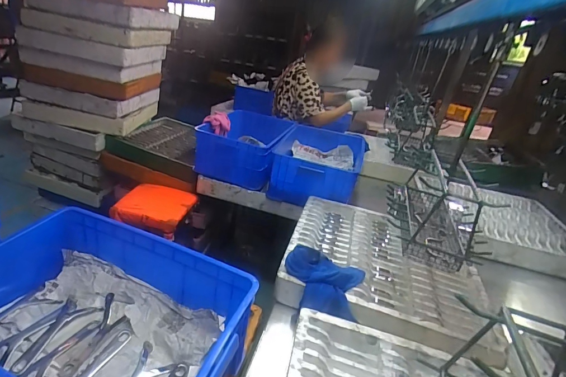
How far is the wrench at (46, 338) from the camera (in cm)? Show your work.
Edge pixels: (75, 302), (16, 373)
True span across the view ≈ 18.7 cm
Span in pixels = √((75 - 16)² + (373 - 302)²) = 92 px
Focal length ≈ 340 px
Distance from the camera = focal length × true span / span in pixels = 340 × 18.7 / 92 = 69.1 cm
